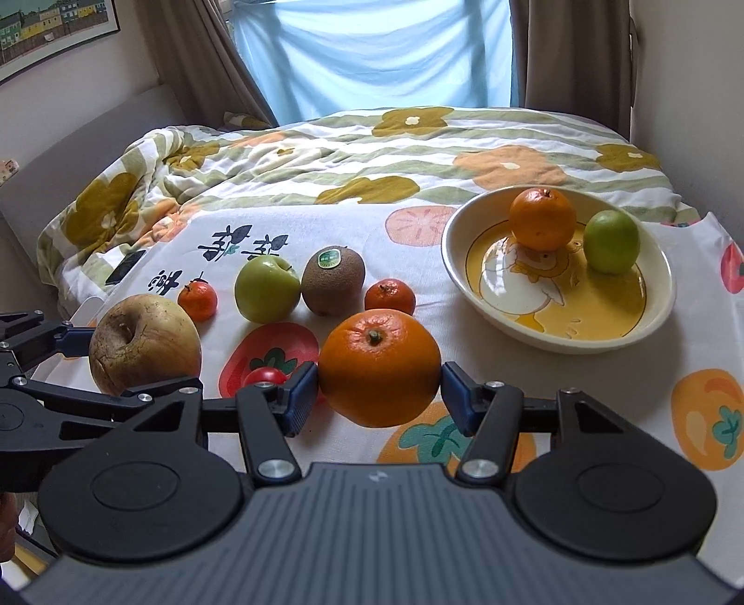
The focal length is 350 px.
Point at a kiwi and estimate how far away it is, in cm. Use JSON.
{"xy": [333, 280], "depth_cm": 25.7}
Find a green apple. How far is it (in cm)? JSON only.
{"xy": [266, 290], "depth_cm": 25.3}
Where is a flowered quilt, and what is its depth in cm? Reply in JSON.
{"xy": [326, 154], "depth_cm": 102.8}
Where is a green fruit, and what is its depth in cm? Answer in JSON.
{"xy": [610, 241], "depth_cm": 22.7}
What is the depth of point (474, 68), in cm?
126.6
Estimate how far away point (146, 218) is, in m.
0.872
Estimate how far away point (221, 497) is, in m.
0.045
